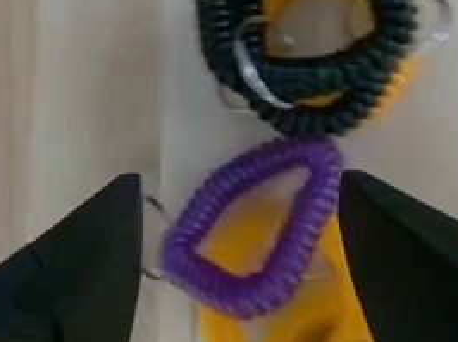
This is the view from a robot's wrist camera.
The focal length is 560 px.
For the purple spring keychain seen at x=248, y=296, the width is 0.035 metres.
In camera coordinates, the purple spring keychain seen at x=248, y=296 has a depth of 0.133 metres.
